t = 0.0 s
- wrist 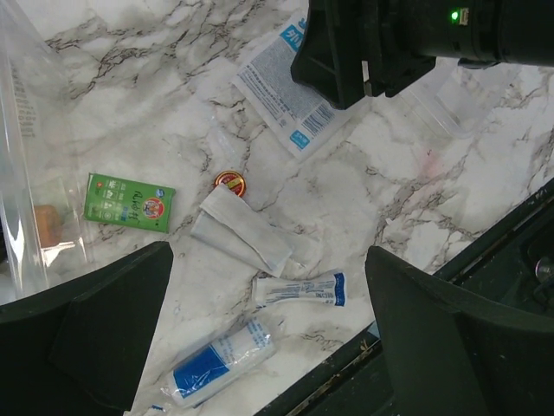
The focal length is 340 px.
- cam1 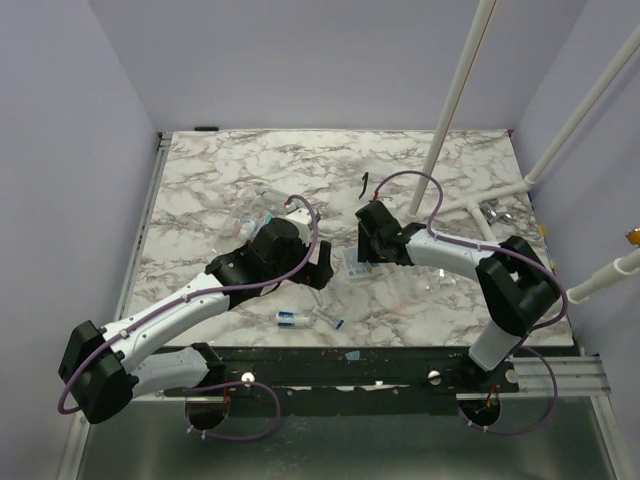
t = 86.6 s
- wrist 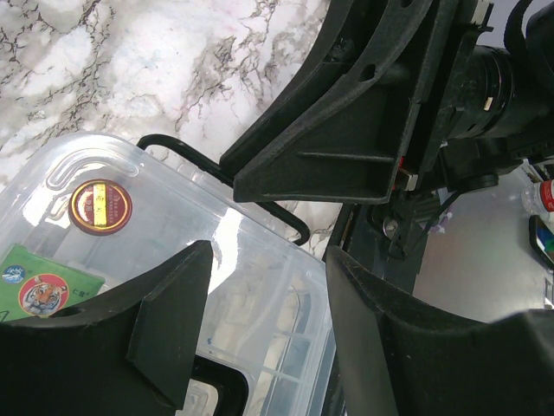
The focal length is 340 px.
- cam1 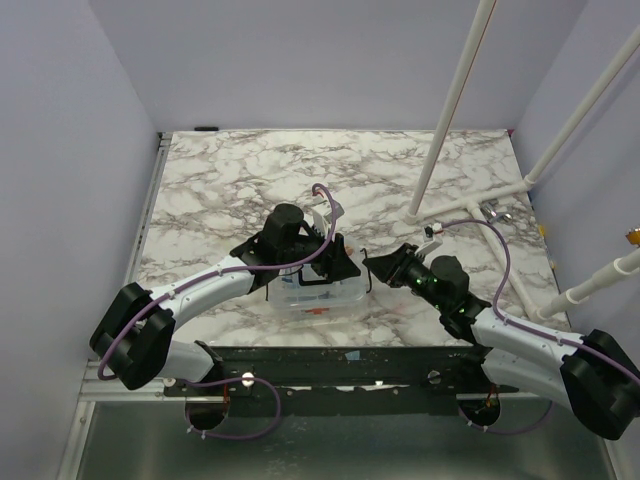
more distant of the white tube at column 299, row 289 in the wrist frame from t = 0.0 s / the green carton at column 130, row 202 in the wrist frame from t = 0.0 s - The white tube
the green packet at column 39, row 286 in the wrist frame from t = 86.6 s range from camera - 123 mm
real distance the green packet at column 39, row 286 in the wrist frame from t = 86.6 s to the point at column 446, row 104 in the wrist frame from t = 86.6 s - 186 mm
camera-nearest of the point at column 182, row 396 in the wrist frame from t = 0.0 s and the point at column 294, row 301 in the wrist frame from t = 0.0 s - The point at column 182, row 396 in the wrist frame from t = 0.0 s
